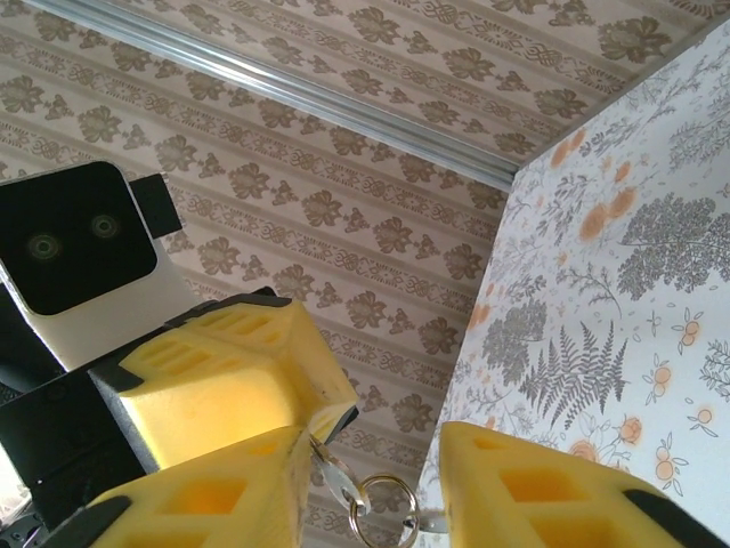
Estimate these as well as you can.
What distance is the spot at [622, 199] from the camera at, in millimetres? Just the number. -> 418
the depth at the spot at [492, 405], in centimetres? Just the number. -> 52.9
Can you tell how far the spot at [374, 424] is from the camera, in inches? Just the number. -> 30.2
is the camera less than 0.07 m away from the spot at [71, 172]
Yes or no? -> no
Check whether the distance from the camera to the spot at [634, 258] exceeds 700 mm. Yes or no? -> no
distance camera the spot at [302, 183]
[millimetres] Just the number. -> 794
